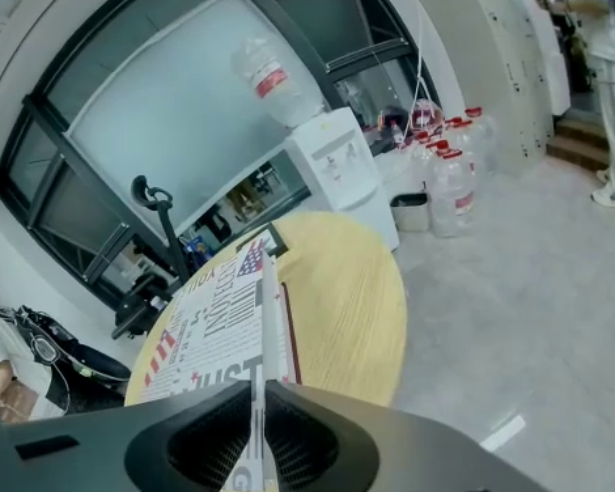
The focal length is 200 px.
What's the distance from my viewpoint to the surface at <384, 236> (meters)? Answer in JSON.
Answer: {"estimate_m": 1.160}
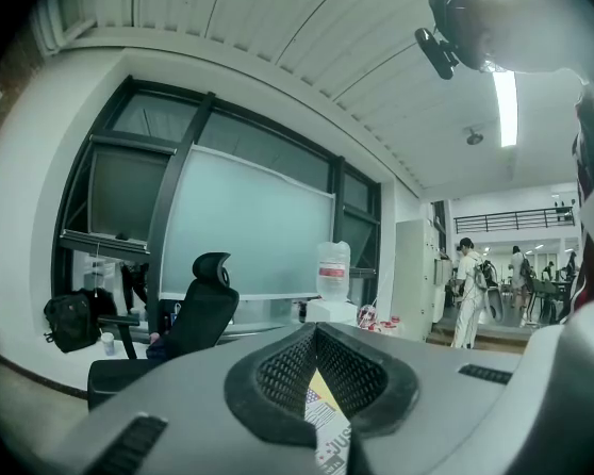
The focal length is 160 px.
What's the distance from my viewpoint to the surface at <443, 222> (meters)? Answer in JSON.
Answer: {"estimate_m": 5.099}
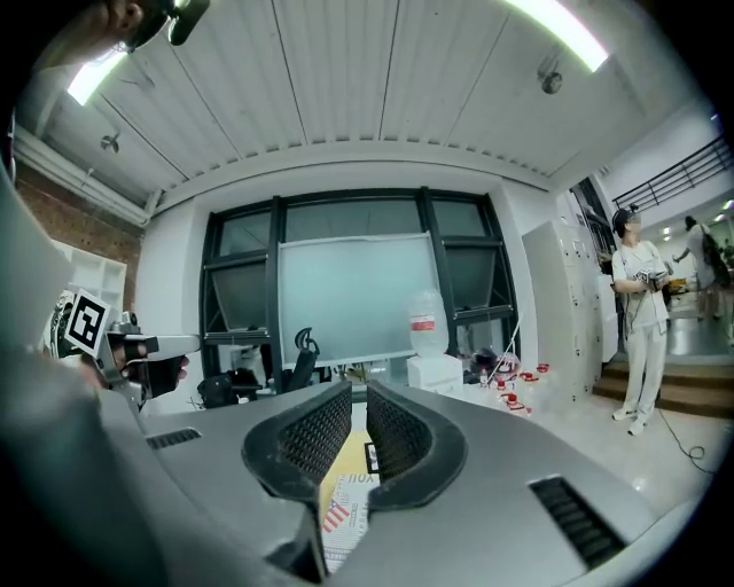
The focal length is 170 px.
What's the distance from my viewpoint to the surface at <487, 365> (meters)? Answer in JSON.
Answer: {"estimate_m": 1.640}
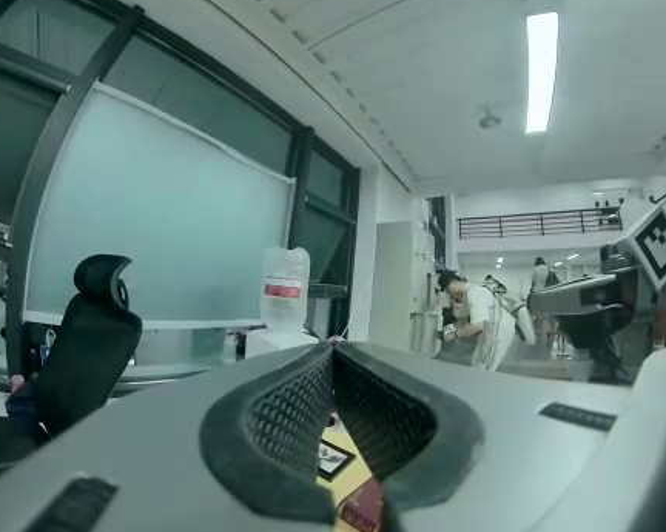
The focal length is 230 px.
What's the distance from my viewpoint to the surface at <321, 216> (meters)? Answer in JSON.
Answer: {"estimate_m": 2.274}
